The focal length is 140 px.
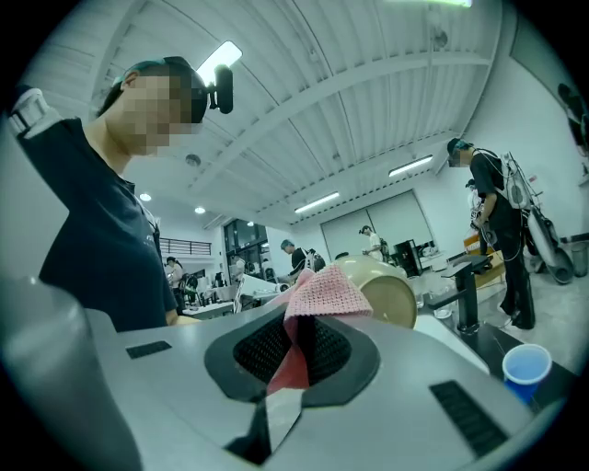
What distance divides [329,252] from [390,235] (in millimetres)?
2040

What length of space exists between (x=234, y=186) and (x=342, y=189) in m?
2.760

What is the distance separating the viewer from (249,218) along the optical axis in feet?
11.847

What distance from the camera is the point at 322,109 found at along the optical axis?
1.482 m

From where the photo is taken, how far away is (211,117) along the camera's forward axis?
1.222 metres

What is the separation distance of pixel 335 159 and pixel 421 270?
13.304 ft

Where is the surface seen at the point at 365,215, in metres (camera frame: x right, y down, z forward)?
(2.294, -0.588, 4.198)

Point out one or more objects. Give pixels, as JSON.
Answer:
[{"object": "bowl", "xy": [391, 292]}, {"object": "cloth", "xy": [324, 293]}]

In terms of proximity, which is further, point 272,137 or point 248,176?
point 248,176

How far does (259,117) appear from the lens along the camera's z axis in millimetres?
1430

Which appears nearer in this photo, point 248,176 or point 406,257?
point 248,176

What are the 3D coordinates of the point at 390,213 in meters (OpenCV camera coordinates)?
(3.023, -0.631, 3.862)

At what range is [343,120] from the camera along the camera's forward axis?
5.517 ft

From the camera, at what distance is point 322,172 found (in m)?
2.850

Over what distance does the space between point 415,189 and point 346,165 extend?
109.03 inches

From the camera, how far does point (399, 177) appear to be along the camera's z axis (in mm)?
3454

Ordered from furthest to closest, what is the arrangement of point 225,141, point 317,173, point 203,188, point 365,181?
1. point 365,181
2. point 317,173
3. point 203,188
4. point 225,141

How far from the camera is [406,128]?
1.794m
